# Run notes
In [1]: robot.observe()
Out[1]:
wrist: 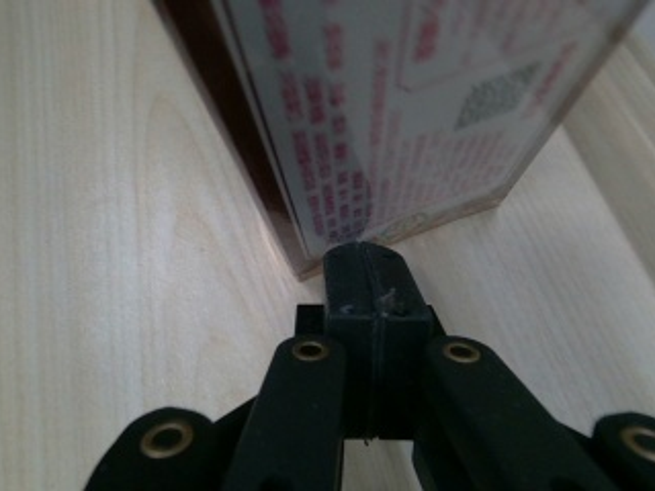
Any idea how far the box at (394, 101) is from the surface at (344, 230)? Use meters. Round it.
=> About 0.03 meters
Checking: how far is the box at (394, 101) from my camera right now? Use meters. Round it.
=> About 0.06 meters
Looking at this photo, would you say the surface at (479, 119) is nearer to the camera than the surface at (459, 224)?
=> Yes
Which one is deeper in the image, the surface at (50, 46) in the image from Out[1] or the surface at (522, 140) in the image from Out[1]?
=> The surface at (50, 46) in the image from Out[1]
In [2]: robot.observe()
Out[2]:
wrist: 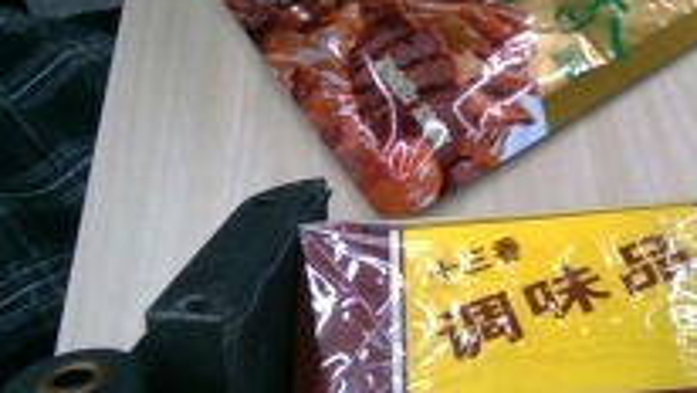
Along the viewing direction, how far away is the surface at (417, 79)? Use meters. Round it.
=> About 0.28 meters
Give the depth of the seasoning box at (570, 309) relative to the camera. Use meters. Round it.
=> About 0.07 meters
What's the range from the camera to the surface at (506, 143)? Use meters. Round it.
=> About 0.27 meters
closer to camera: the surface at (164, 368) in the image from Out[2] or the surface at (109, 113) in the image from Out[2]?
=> The surface at (164, 368) in the image from Out[2]
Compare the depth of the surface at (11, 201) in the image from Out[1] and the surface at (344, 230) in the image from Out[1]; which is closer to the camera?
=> The surface at (344, 230) in the image from Out[1]
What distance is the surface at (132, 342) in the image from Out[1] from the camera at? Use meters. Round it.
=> About 0.12 meters
